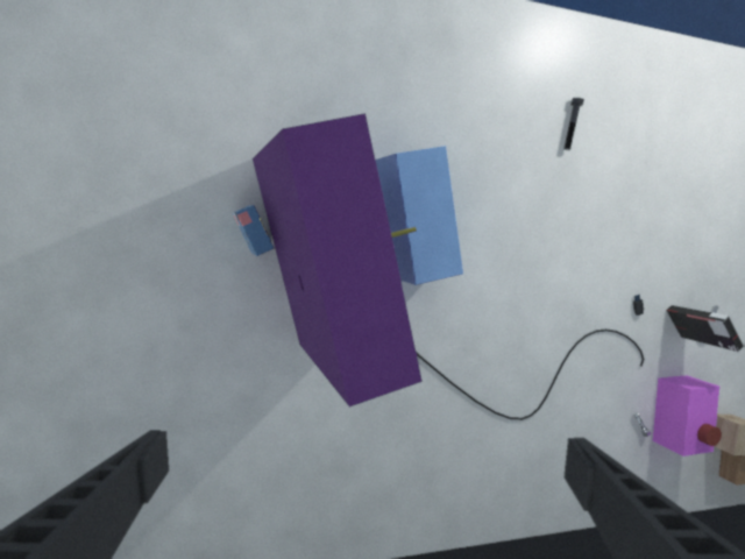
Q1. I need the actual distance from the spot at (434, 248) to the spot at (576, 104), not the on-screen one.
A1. Roughly 24 centimeters

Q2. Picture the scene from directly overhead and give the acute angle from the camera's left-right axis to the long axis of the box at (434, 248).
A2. Roughly 80°

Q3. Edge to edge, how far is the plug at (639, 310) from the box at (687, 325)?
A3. Roughly 4 centimeters

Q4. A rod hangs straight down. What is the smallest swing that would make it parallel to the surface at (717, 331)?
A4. Roughly 0°

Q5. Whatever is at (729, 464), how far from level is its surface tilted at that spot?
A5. Roughly 90°

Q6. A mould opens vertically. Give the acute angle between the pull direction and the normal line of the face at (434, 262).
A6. Roughly 0°

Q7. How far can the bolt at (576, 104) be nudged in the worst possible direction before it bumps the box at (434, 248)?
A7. Roughly 16 centimeters

